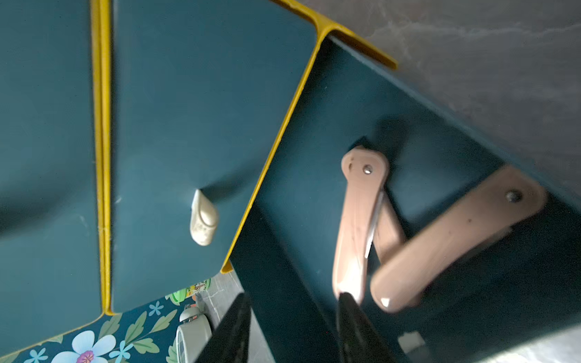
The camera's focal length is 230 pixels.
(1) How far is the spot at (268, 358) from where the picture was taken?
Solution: ~29.0 centimetres
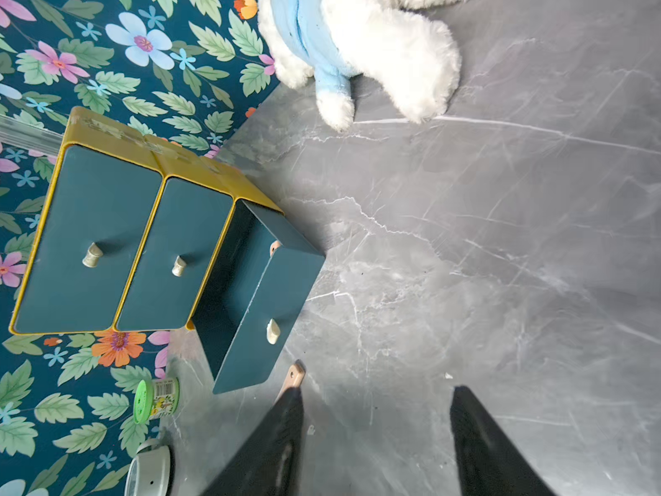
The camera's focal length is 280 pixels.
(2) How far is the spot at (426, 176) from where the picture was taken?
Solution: ~26.3 centimetres
